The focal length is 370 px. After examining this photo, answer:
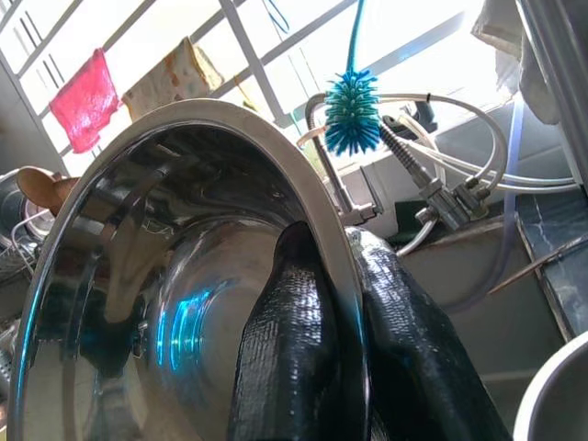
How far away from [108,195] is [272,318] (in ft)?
0.368

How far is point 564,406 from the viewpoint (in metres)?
0.171

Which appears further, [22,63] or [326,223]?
[22,63]

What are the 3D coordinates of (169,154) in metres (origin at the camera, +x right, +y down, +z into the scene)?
(-0.045, -0.021, 0.130)

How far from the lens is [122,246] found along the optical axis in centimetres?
15.6

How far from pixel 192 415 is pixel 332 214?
121 mm

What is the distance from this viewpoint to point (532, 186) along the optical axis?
0.423m

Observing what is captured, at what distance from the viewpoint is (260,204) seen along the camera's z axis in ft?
0.449

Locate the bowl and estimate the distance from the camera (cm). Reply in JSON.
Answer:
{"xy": [165, 303], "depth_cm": 16.0}

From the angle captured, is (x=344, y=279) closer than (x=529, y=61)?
Yes

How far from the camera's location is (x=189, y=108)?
0.109 metres

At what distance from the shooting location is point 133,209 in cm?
15.1

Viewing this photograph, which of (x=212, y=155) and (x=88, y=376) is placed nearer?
(x=212, y=155)

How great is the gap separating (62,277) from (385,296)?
141 millimetres

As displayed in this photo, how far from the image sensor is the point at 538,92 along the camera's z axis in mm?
335

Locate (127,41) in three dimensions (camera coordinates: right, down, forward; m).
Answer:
(-0.345, -0.353, 0.740)

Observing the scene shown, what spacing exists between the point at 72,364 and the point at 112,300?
29mm

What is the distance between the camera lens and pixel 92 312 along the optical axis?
15.5cm
